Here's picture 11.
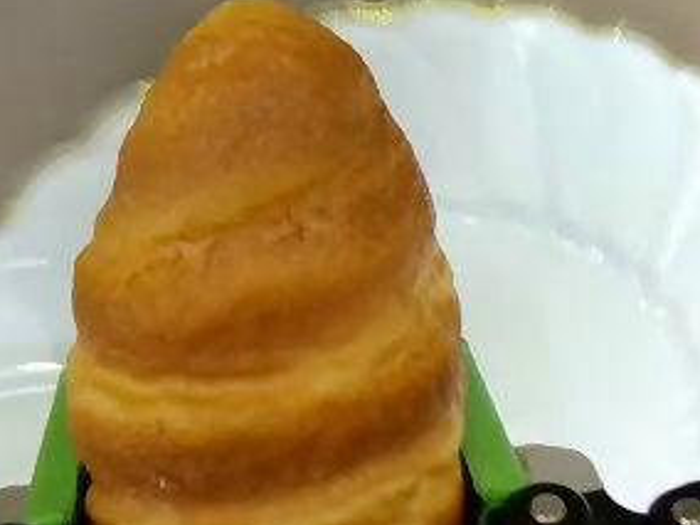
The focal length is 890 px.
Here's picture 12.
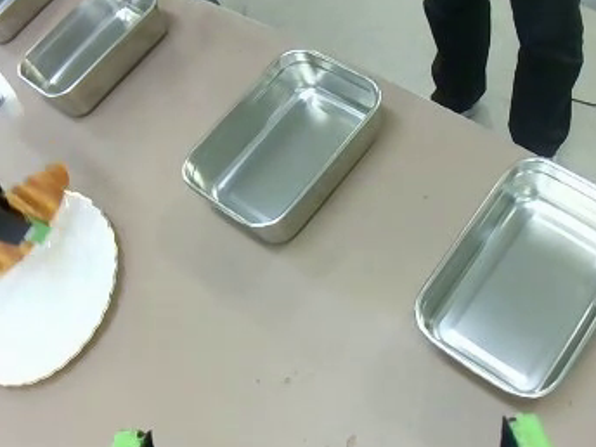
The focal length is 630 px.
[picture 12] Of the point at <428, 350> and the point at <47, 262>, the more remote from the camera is the point at <47, 262>.
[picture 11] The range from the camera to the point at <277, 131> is 9.9 cm.
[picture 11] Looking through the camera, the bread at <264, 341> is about 10.0 cm away.
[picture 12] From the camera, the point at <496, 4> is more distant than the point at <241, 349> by 128.7 cm.
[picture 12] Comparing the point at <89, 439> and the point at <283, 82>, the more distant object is the point at <283, 82>.
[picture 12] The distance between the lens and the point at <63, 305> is 61.1 cm.
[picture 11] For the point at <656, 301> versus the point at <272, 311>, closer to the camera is the point at <272, 311>.
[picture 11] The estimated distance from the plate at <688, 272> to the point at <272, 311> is 11.9 cm.
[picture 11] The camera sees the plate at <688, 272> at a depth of 18.5 cm.
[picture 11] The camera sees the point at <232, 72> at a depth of 9.8 cm.
